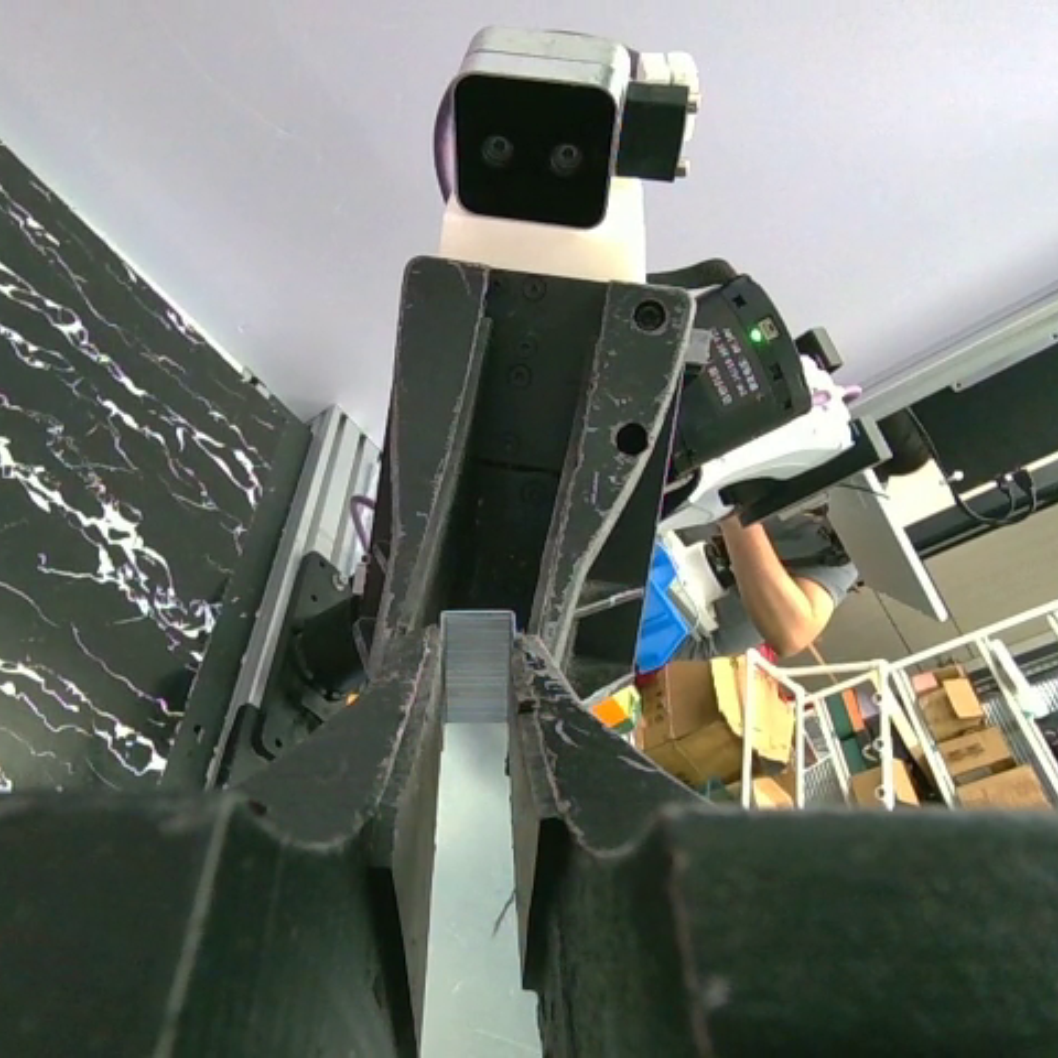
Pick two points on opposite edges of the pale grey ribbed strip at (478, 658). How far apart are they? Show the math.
Real size ~ 1.9 cm
Endpoints: (478, 611), (478, 721)
Size in the image = 721 - 611 = 110 px
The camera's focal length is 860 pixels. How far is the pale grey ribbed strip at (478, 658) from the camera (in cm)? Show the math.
Distance = focal length * real size / size in the image = 860 * 1.9 / 110 = 14.9 cm
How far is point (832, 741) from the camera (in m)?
3.056
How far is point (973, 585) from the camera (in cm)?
348.1
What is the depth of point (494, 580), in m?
0.233
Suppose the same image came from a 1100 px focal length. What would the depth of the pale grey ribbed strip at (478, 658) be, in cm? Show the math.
Distance = focal length * real size / size in the image = 1100 * 1.9 / 110 = 19.0 cm
